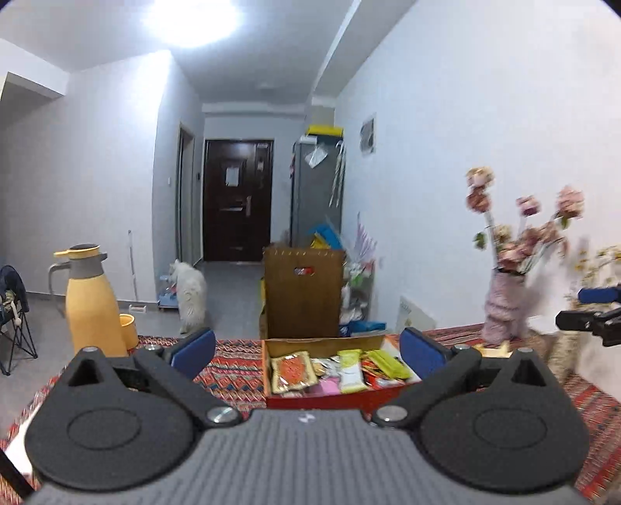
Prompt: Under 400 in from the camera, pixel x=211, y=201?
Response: yes

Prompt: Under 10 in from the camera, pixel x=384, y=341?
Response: no

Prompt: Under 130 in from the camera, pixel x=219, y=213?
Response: no

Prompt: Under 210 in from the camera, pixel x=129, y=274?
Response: yes

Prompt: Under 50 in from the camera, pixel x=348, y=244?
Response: no

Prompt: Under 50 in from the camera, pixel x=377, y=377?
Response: yes

